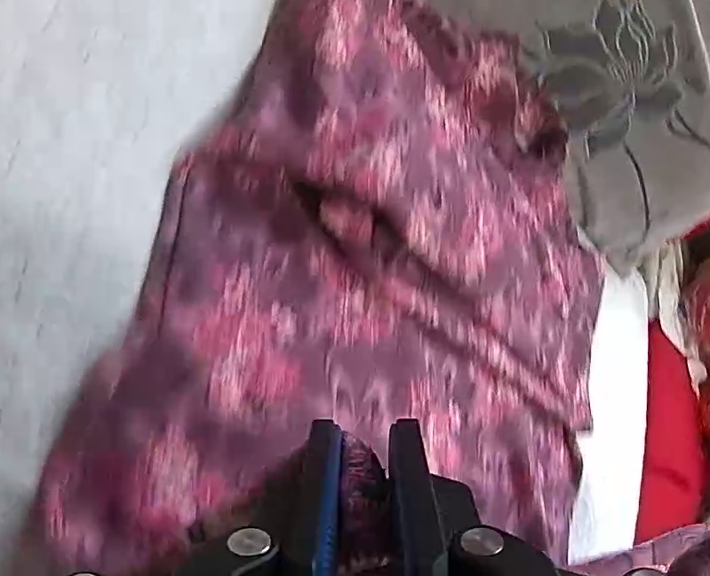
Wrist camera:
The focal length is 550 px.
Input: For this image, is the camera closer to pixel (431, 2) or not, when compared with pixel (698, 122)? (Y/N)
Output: Y
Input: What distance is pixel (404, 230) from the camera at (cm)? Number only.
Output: 28
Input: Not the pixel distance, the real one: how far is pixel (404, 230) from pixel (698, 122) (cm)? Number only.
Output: 38
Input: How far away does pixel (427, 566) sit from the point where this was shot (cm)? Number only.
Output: 7
